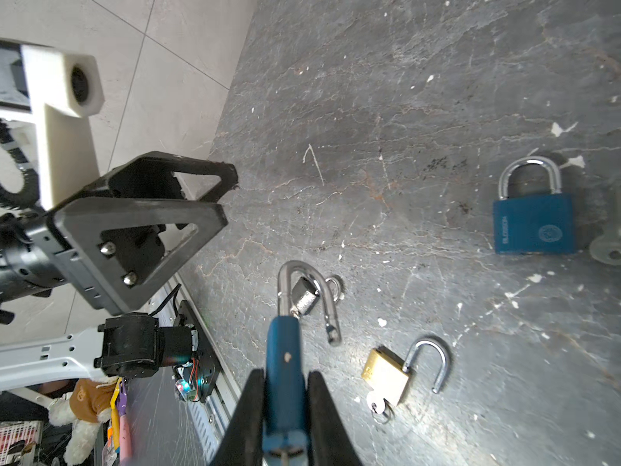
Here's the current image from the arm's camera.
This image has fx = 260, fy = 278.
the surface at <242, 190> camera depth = 18.1 inches
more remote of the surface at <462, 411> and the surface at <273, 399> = the surface at <462, 411>
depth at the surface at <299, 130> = 15.0 inches
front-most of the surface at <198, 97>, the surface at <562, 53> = the surface at <562, 53>
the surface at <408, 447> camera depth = 8.4 inches
